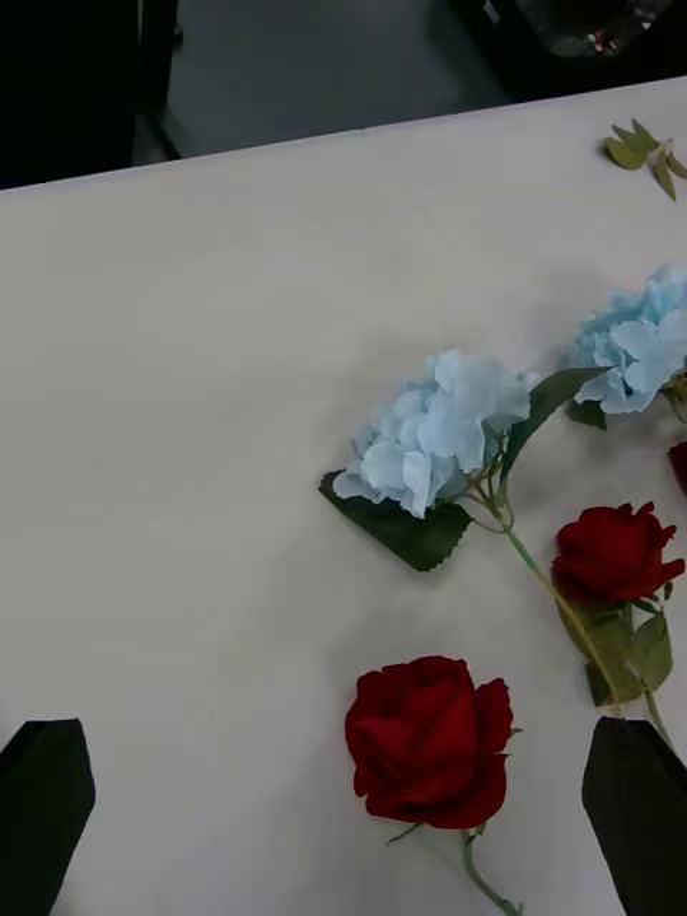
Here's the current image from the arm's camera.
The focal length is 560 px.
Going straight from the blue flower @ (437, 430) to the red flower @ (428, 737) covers 6.1 inches.
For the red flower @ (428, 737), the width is 3.3 inches.
